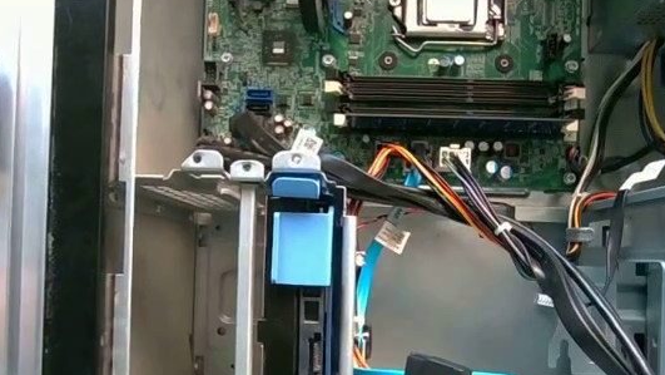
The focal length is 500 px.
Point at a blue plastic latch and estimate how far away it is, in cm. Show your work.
Position in the image: (301, 235)
Endpoints: (301, 284), (303, 213)
Size in the image = √((303 - 301)² + (284 - 213)²) = 71 px
Actual size ≈ 2.6 cm
Depth = focal length × actual size / size in the image = 500 × 2.6 / 71 = 18.3 cm
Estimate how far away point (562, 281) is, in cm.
23.0
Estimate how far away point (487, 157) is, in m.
0.316
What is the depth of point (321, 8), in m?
0.276
